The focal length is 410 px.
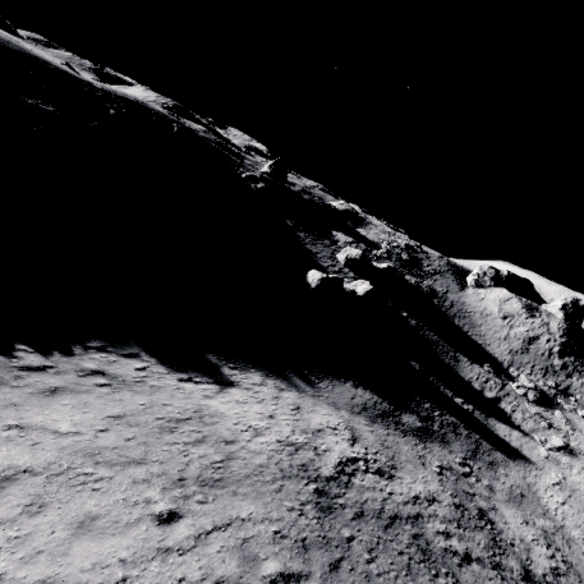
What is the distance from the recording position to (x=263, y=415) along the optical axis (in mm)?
17568

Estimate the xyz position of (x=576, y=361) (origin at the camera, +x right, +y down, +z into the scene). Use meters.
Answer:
(27.74, 6.99, 41.06)

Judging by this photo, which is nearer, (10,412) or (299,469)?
(10,412)

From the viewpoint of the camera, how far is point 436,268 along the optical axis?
1899 inches

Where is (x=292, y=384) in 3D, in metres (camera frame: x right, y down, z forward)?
(-0.04, 5.21, 22.41)

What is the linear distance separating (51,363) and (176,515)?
23.6 ft

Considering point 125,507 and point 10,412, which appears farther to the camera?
point 10,412

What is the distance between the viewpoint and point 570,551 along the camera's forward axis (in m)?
21.9

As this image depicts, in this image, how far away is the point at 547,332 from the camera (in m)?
43.2

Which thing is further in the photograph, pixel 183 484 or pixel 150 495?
pixel 183 484

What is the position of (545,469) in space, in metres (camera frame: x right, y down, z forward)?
(17.67, 12.61, 28.86)

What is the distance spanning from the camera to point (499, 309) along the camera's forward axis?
4462cm

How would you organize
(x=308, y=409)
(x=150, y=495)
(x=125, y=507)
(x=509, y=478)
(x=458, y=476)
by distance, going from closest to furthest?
(x=125, y=507), (x=150, y=495), (x=308, y=409), (x=458, y=476), (x=509, y=478)

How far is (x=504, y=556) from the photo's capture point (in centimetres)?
1753

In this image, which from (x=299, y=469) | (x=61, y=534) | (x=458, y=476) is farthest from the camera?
(x=458, y=476)

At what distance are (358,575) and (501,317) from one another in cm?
3801

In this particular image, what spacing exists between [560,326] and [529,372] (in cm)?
944

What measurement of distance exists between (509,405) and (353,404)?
684 inches

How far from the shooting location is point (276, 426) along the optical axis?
17.3 m

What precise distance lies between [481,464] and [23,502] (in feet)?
85.0

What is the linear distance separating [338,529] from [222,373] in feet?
29.0

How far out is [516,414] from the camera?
33.3 metres

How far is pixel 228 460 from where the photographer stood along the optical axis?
1361cm
